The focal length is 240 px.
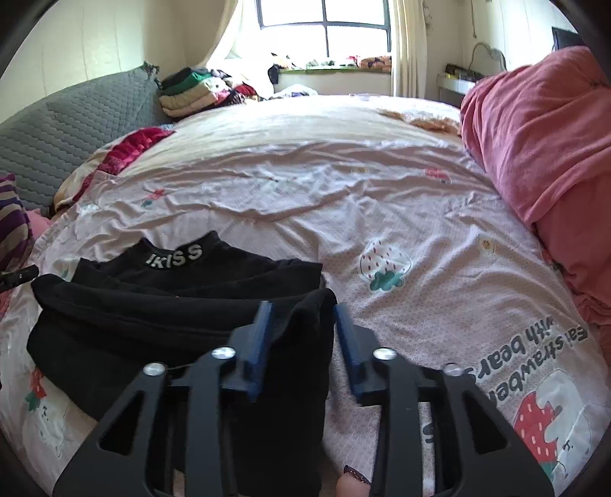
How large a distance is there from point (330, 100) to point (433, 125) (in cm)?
70.4

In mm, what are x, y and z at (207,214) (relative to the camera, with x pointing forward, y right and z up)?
(359, -158, 60)

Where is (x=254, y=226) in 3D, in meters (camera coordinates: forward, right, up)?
(0.319, -0.068, 0.033)

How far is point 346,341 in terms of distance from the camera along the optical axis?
0.086m

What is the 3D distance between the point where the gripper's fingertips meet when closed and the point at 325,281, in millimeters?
105

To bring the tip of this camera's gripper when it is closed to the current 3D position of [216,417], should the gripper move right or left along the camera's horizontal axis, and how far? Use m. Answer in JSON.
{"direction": "left", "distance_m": 0.024}

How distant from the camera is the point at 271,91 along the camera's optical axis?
2.047 m

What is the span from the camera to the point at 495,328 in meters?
0.160

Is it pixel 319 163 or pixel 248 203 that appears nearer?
pixel 248 203

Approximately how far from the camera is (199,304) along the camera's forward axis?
16.2cm

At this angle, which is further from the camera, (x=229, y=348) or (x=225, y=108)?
(x=225, y=108)

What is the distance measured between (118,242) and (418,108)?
1.338m

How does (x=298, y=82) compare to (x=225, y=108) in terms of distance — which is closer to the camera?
(x=225, y=108)

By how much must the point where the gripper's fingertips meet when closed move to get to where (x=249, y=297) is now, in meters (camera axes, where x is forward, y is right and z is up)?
(0.090, -0.054, -0.008)

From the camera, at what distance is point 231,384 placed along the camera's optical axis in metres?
0.063

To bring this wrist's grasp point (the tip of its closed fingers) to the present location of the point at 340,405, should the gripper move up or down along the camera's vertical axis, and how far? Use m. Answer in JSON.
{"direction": "down", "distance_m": 0.075}

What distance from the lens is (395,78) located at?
191.0 centimetres

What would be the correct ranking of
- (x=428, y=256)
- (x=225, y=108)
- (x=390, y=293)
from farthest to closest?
(x=225, y=108) > (x=428, y=256) > (x=390, y=293)

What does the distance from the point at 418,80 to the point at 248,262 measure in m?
2.853

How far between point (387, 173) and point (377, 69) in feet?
8.377

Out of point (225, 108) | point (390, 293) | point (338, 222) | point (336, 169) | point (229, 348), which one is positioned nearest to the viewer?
point (229, 348)

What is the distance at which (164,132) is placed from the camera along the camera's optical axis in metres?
0.951

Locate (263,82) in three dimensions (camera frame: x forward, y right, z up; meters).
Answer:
(1.922, -0.413, 1.727)

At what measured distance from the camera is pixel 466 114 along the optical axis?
43.2 cm

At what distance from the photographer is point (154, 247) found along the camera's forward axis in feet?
1.012

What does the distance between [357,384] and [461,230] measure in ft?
0.954

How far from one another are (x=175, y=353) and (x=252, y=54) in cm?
281.5
